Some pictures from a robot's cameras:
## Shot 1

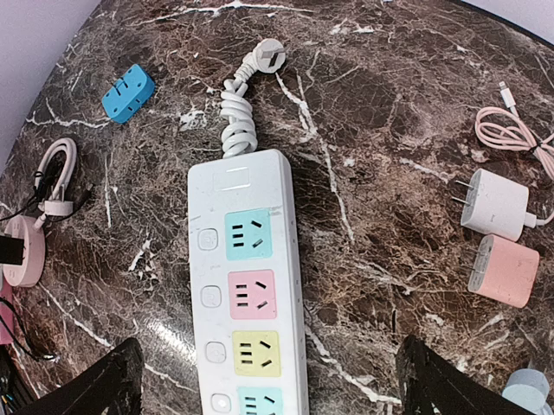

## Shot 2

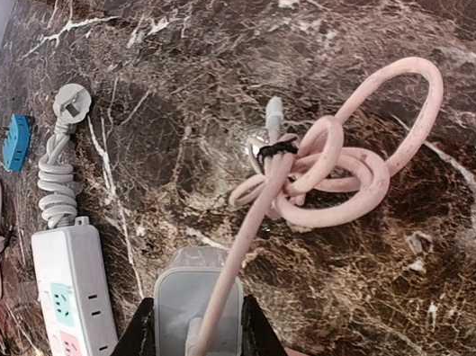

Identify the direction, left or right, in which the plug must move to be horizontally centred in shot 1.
left
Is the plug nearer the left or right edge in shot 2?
left
